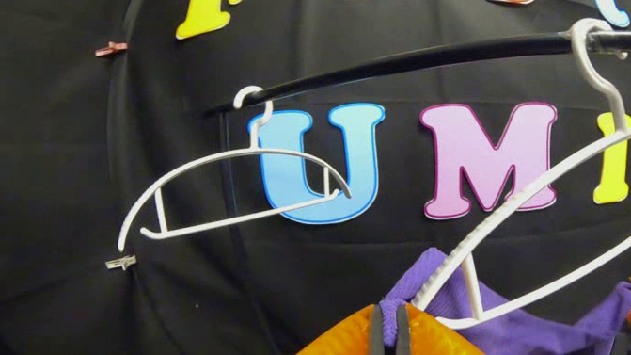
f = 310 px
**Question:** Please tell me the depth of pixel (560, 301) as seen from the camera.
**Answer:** 59.9 cm

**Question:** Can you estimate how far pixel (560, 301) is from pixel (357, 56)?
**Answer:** 98.2 cm

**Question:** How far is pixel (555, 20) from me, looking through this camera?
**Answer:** 51.9 cm

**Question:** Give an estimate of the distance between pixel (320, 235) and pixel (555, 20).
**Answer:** 93.7 cm

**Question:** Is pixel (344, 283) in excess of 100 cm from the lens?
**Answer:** no

